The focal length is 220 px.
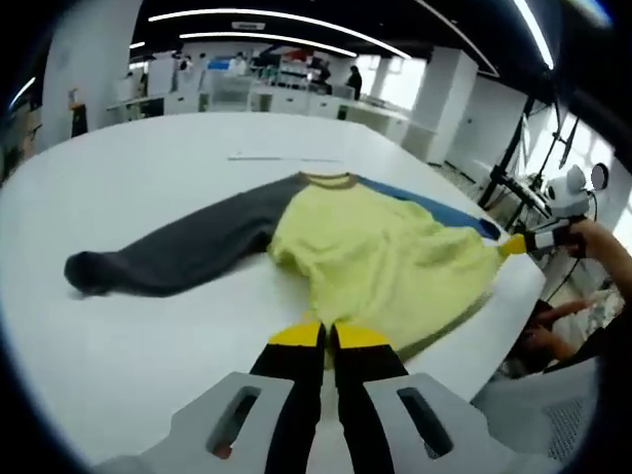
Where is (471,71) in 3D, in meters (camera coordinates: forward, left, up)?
(2.495, -3.019, 3.260)

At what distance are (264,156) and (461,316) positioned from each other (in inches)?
20.19

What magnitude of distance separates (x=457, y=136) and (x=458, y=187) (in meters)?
1.694

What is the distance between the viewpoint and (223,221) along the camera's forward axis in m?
0.287

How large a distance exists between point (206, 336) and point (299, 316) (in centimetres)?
9.5

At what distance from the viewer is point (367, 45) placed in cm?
408.2

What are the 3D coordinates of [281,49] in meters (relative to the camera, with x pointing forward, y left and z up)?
(4.279, 1.043, 5.097)

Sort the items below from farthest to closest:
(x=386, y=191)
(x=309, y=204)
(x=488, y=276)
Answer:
(x=386, y=191)
(x=309, y=204)
(x=488, y=276)

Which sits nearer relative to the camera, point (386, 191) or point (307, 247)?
point (307, 247)

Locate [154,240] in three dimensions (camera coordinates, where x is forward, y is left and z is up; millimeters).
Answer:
(233, 216, -6)

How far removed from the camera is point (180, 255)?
0.227 metres

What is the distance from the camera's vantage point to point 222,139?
0.558m

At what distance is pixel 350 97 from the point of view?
10.540 feet

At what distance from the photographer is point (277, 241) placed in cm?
26.9

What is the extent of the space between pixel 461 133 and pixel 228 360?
5.382 meters

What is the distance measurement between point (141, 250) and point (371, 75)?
667.5 cm

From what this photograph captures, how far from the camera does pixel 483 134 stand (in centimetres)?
316.2

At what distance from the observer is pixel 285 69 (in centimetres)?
438.1

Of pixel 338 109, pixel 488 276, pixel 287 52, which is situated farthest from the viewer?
pixel 287 52

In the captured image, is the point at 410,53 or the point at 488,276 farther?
the point at 410,53

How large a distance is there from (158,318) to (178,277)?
0.177 ft

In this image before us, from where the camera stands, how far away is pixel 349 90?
3.165 m

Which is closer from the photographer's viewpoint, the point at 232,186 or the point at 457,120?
the point at 232,186
